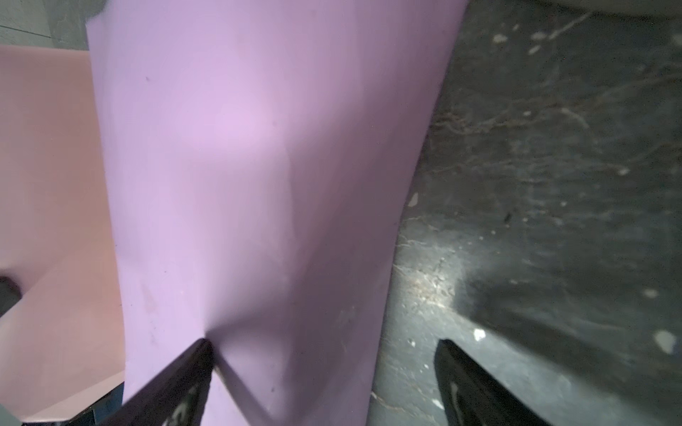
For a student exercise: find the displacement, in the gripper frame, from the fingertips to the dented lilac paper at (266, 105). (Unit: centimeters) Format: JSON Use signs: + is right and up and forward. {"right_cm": -1.2, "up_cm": 8.4, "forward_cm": -0.4}
